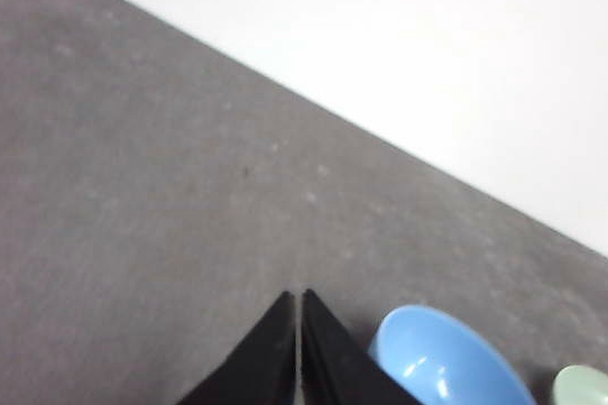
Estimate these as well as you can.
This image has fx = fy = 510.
The blue bowl at (454, 376) lies at roughly 38.8 centimetres from the camera.
In the wrist camera frame, the gripper points at the blue bowl at (454, 376) by going down.
To line up with the blue bowl at (454, 376), the gripper must shift right.
